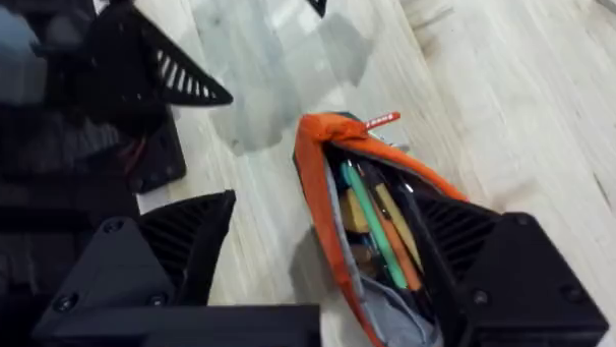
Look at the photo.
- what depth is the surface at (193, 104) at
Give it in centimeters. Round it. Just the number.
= 29
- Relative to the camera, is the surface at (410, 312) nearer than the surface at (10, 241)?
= Yes.
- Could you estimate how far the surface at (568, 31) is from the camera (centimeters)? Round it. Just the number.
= 34
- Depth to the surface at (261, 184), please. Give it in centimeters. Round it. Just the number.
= 41
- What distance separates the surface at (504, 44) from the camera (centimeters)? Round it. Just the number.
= 36
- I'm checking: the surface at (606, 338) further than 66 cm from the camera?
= No.
